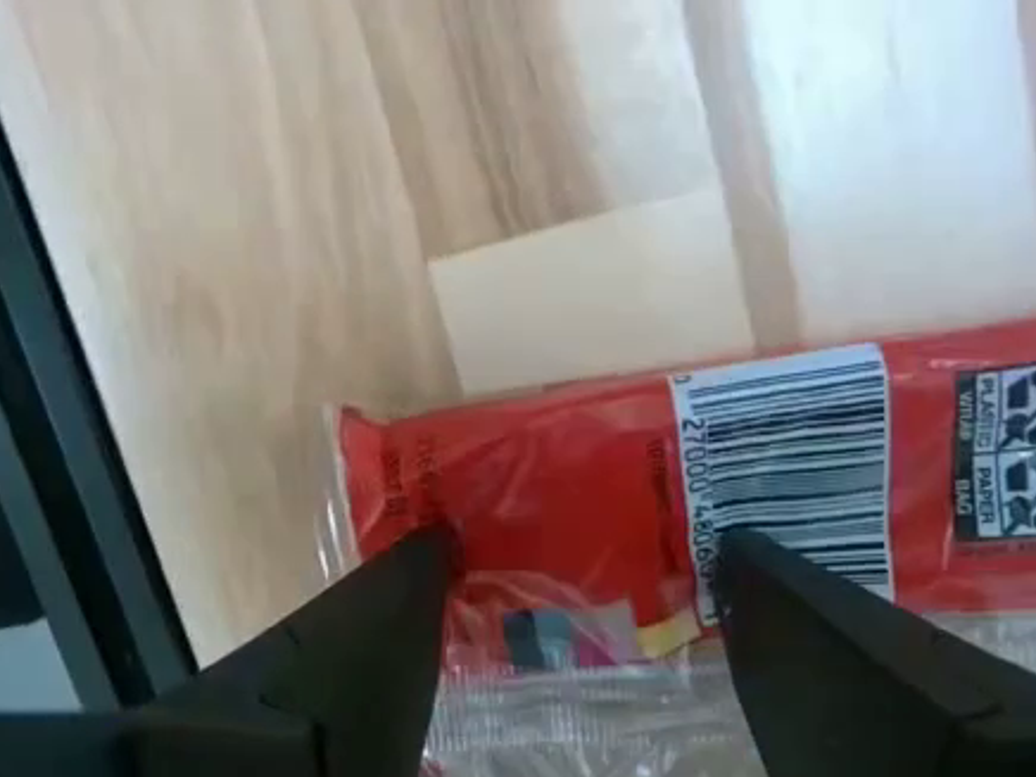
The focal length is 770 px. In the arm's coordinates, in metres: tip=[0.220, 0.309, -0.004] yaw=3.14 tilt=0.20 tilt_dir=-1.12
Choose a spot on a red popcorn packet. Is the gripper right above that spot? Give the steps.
Red popcorn packet: pixel (1003, 466)
Going straight down, the gripper lands at: (588, 565)
Offset right in the picture ≈ 0.052 m
Offset up in the picture ≈ 0.016 m
Picture right, in the arm's axes = (cos(yaw), sin(yaw)) = (cos(3.14), sin(3.14)) = (-1.000, 0.002)
Picture up, in the arm's axes = (-sin(yaw), cos(yaw)) = (-0.002, -1.000)
Move = offset right * picture right + offset up * picture up = 0.052 * (-1.000, 0.002) + 0.016 * (-0.002, -1.000) = (-0.052, -0.016) m
Target = tip + move = (0.220, 0.309) + (-0.052, -0.016) = (0.168, 0.293) m
Distance to move = sqrt((-0.052)^2 + (-0.016)^2) = 0.054 m
Lined up (within 0.02 m)? 0.054 >= 0.02, so no
